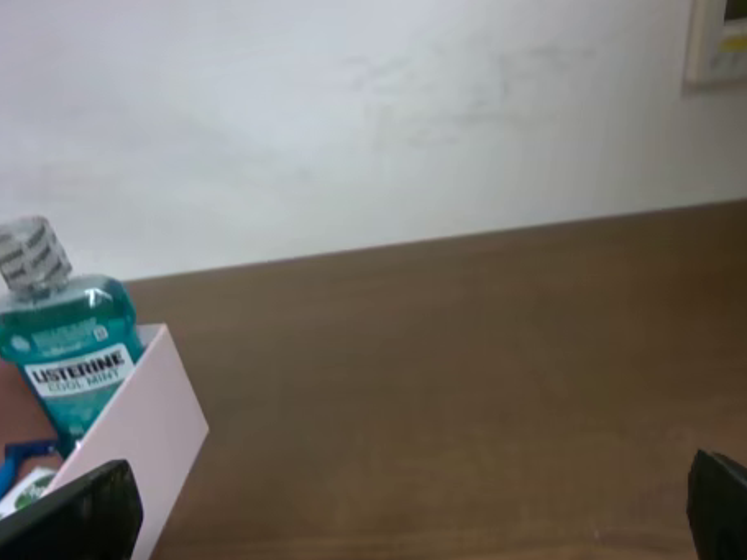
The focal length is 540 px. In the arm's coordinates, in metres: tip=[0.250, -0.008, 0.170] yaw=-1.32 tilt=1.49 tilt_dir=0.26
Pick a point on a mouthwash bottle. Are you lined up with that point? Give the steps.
Mouthwash bottle: at (61, 321)
Spot straight below the gripper: below the picture
Error right in the picture ≈ -0.202 m
Error up in the picture ≈ 0.189 m
Picture right, in the arm's axes = (cos(yaw), sin(yaw)) = (cos(-1.32), sin(-1.32)) = (0.248, -0.969)
Picture up, in the arm's axes = (-sin(yaw), cos(yaw)) = (0.969, 0.248)
Move = error right · picture right + error up · picture up = -0.202 · (0.248, -0.969) + 0.189 · (0.969, 0.248) = (0.133, 0.243) m
Target = tip + move = (0.250, -0.008) + (0.133, 0.243) = (0.383, 0.235) m
Distance to move = √(0.133² + 0.243²) = 0.277 m
Lined up (within 0.02 m)? 0.277 ≥ 0.02, so no
